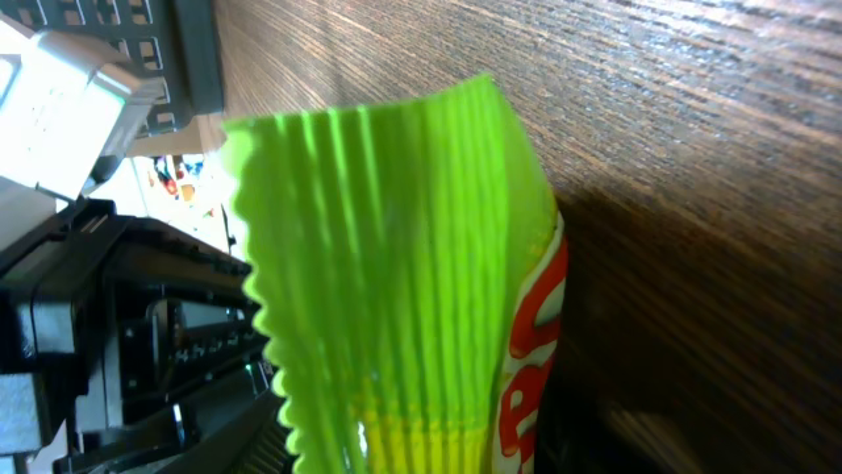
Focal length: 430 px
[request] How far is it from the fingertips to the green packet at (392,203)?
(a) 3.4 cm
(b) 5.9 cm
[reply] (b)
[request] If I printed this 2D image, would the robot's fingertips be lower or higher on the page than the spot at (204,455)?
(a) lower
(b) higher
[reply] (b)
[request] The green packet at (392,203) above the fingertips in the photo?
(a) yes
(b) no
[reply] (a)
